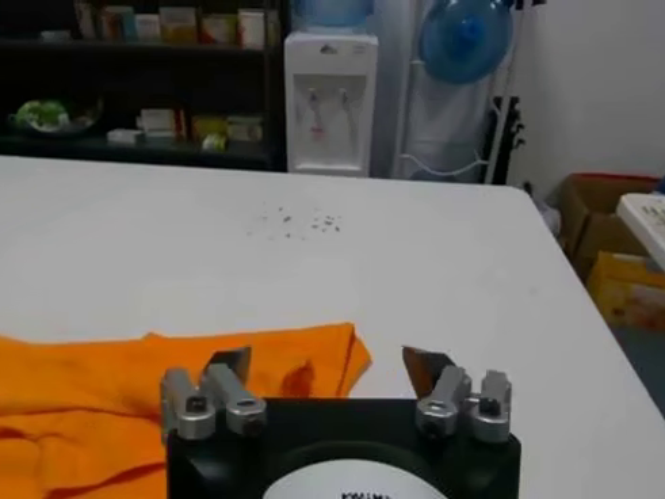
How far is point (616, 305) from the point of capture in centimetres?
159.1

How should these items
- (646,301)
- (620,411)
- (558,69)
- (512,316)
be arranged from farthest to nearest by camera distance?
(558,69)
(646,301)
(512,316)
(620,411)

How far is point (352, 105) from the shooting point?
150.1cm

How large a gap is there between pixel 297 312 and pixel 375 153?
1.58 metres

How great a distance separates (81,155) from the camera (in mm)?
1799

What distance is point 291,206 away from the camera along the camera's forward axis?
62.3 centimetres

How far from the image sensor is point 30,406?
1.053ft

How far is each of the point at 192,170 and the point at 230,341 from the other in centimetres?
41.7

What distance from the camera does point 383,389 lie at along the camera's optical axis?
14.04 inches

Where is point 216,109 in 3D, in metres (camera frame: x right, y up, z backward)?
(-0.497, 0.594, -1.883)

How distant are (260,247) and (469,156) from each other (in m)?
1.57

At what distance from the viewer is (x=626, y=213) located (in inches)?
21.56

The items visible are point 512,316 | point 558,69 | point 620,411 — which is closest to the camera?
point 620,411

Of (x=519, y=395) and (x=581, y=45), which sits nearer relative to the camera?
(x=519, y=395)

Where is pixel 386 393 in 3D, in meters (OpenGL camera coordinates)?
(0.042, -0.113, -0.353)

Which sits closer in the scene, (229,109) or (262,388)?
(262,388)

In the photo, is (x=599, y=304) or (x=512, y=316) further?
(x=599, y=304)

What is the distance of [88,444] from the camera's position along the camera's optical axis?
30.0 centimetres

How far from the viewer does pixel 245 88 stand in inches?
72.04

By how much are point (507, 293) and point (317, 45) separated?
3.835 feet

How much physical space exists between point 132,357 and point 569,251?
176.0cm

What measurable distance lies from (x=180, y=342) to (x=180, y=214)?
0.26m

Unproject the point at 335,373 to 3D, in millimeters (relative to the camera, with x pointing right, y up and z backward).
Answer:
(2, -101, -364)
